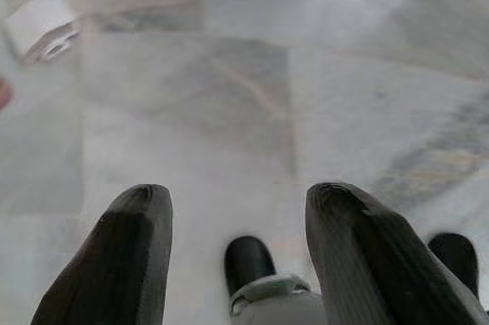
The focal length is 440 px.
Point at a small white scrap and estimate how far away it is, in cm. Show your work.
Pixel: (42, 29)
Opposite edges: (13, 47), (71, 10)
Size in the image = sqrt((71 - 13)^2 + (47 - 10)^2) = 69 px
Actual size: about 11.3 cm
Distance = focal length * actual size / size in the image = 440 * 11.3 / 69 = 72.1 cm
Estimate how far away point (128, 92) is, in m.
0.68
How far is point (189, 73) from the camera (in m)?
0.68
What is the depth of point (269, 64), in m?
0.67
